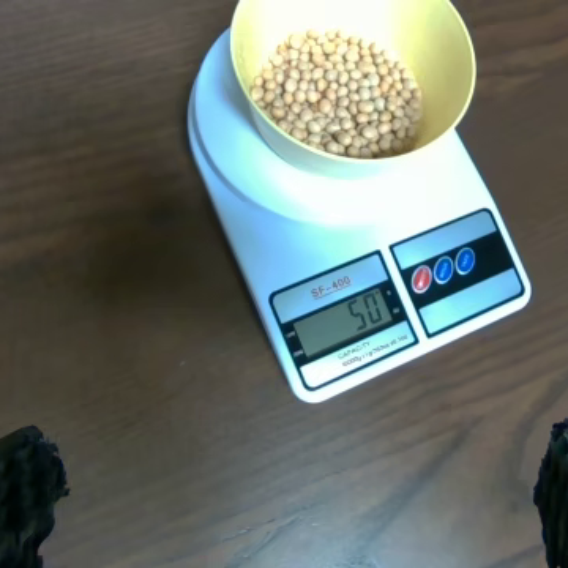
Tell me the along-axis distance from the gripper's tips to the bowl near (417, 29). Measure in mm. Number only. 235
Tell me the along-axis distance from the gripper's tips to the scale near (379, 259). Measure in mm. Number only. 188
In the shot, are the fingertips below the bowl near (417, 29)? yes
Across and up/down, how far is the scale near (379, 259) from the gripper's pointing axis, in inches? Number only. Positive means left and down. (-1.6, 1.5)
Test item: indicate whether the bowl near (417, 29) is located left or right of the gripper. right
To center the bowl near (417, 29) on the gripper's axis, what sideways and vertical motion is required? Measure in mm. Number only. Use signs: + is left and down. (-61, -75)
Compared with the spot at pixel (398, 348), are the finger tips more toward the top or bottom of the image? bottom
